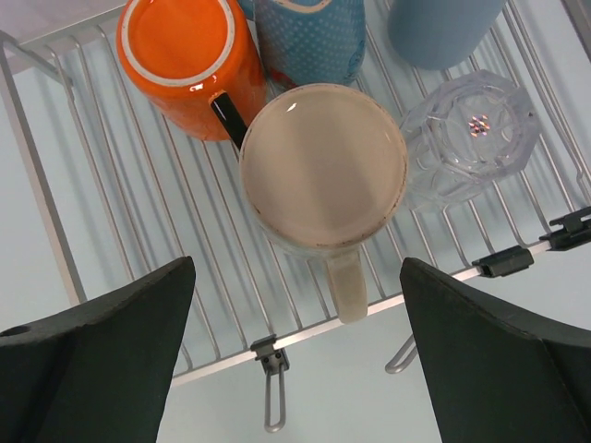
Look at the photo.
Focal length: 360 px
Scanning the image right to left, which of the light-blue cup at x=310, y=39 or the black clip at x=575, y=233 would the arm reach last?
Answer:
The light-blue cup
Going straight to the black clip from the beige cup at x=325, y=161, does the wrist move toward the image's left or right side?
Answer:
Right
In top-left-origin pixel coordinates, is the y of the beige cup at x=325, y=161 minus the y of the black clip negative or positive?
Answer:
Negative
Using top-left origin pixel coordinates, which of the light-blue cup at x=310, y=39 or the black clip has the maximum vertical coordinate?
Answer:
The black clip
